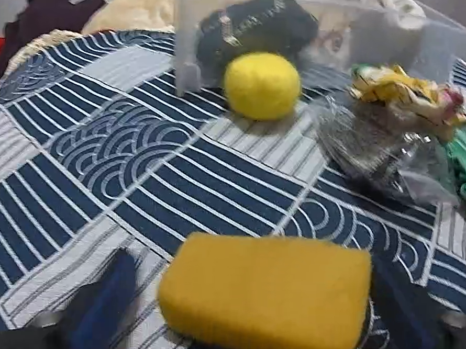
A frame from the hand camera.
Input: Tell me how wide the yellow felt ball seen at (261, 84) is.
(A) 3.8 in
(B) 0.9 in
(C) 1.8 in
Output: (C)
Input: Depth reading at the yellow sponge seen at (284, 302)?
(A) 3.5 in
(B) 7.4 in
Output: (A)
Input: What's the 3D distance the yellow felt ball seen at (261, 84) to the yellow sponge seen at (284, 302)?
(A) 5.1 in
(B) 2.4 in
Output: (A)
